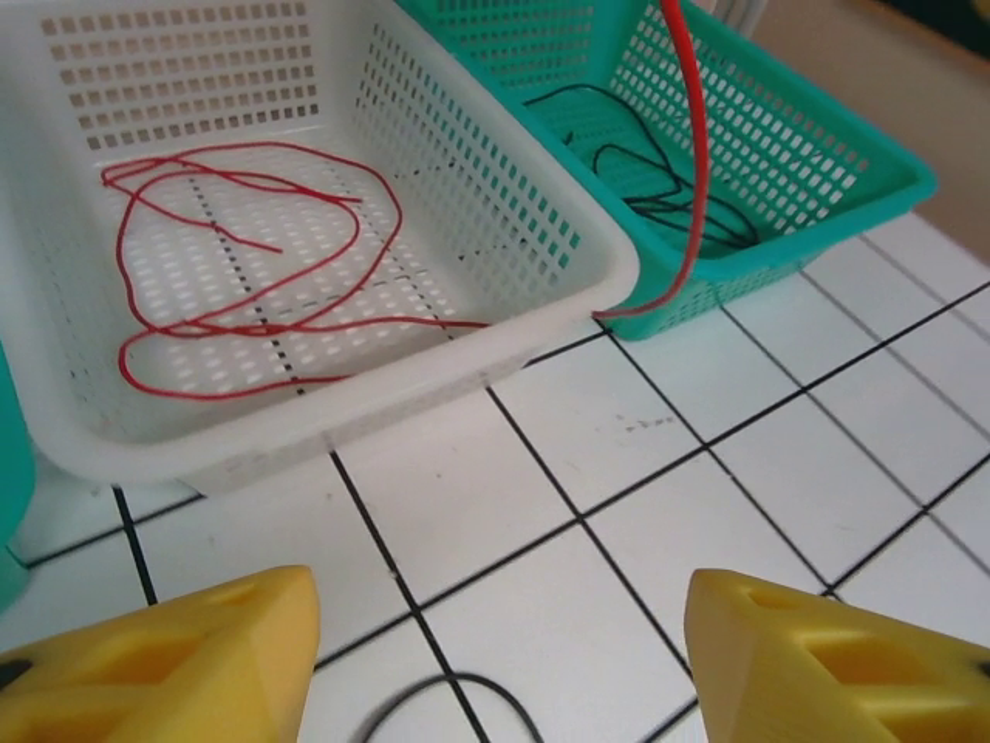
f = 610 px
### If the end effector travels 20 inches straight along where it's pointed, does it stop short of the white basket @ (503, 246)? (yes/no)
No.

